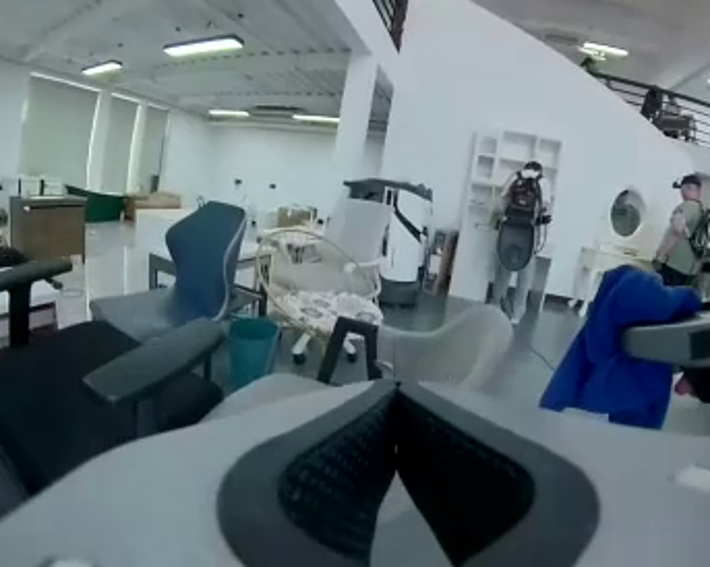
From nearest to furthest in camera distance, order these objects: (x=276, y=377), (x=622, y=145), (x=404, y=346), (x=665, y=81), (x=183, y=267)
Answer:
(x=404, y=346)
(x=276, y=377)
(x=183, y=267)
(x=622, y=145)
(x=665, y=81)

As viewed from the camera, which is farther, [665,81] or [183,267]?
[665,81]

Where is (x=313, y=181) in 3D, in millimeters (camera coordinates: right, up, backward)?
(-796, 1890, -5601)

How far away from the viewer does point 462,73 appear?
302.7 cm

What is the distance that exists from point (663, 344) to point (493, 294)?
113.55 inches

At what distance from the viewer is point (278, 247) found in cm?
203.2

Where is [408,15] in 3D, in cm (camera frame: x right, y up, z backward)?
(62.5, 343.1, -309.0)

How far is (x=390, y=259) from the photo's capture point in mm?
2528

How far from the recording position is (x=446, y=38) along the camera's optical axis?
3001 millimetres

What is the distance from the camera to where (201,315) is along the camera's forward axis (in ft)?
3.60

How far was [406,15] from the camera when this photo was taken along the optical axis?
121.84 inches

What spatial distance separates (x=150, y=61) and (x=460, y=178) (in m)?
4.95

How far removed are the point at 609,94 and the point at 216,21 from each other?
452.6 cm

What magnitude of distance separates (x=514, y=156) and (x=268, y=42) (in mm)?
3177

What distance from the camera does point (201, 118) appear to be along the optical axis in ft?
18.18

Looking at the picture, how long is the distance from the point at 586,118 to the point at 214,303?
4047 mm

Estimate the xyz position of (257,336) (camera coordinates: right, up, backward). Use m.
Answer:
(-0.431, -0.239, -1.387)

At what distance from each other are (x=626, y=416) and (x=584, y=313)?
3.55 m

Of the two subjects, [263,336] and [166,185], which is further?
[166,185]

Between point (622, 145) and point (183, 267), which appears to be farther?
point (622, 145)

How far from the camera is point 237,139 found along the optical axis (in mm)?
5688

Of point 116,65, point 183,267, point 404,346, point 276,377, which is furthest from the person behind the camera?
point 116,65

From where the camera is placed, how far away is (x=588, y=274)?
2894 mm
